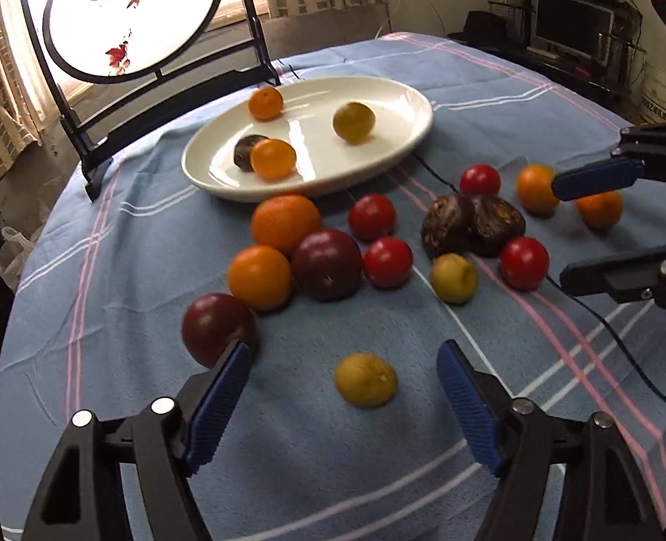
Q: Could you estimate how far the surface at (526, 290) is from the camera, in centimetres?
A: 15.1
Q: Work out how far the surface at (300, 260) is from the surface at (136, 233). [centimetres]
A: 19.9
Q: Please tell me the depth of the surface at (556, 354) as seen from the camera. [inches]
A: 4.9
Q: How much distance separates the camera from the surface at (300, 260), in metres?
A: 0.163
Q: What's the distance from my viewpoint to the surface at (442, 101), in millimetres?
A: 335
